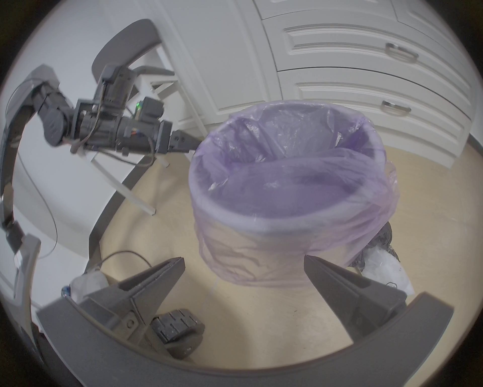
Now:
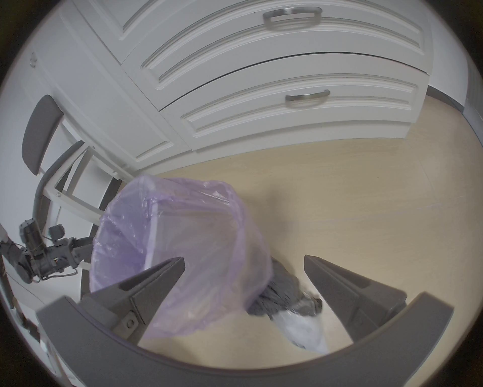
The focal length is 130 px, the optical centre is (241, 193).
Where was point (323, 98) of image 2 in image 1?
[405, 112]
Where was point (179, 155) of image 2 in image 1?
hidden
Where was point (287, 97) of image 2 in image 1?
[383, 101]
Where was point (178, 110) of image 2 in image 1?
[296, 77]
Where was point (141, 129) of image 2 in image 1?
[247, 81]
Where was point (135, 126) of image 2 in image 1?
[242, 77]
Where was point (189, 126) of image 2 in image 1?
[298, 94]
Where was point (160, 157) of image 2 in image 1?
hidden
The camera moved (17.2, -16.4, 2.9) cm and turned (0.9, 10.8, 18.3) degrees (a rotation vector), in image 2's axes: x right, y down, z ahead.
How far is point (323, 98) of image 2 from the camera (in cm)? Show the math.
Match in image 1: (405, 112)
Lens distortion: too large to triangulate
Estimated depth ≈ 23.8 cm
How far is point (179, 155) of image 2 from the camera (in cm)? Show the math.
Match in image 1: hidden, so can't triangulate
Estimated depth ≈ 49.7 cm
